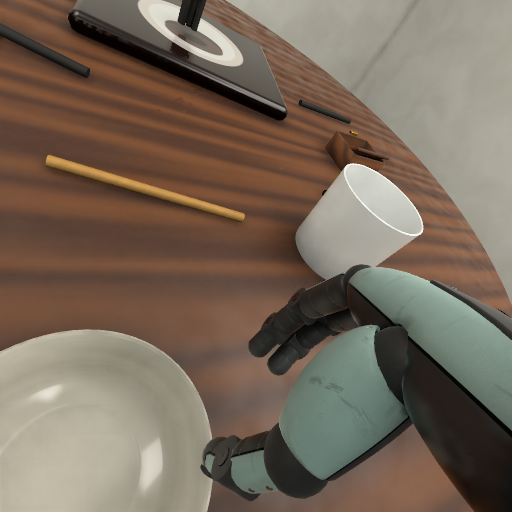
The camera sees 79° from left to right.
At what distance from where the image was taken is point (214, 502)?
175 mm

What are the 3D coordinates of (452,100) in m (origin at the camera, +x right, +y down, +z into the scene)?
(1.584, -1.253, 2.507)

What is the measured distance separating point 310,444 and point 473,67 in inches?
126.36

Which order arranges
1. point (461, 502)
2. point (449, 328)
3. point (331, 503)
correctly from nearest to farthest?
point (449, 328) < point (331, 503) < point (461, 502)

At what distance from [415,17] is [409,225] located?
3431mm

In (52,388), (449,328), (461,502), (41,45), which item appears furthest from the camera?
(41,45)

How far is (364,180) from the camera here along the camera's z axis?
1.164ft

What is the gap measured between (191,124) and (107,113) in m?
0.10

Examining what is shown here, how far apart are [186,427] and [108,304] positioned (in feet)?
0.33

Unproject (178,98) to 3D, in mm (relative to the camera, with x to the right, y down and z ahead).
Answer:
(-109, -221, 436)

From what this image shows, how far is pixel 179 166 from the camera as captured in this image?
1.130 ft

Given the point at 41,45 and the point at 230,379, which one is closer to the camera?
the point at 230,379

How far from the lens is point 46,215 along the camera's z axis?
233 millimetres

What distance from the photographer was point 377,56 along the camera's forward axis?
10.073ft

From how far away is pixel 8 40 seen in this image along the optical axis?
33.7 cm

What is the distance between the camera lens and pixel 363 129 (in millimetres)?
789

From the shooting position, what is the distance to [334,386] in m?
0.07

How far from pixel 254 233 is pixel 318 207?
0.241ft

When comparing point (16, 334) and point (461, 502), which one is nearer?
point (16, 334)

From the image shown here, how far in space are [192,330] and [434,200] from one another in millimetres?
683

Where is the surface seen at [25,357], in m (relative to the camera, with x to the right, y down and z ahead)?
(-0.109, 0.048, 0.146)

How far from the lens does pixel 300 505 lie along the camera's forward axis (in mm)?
195
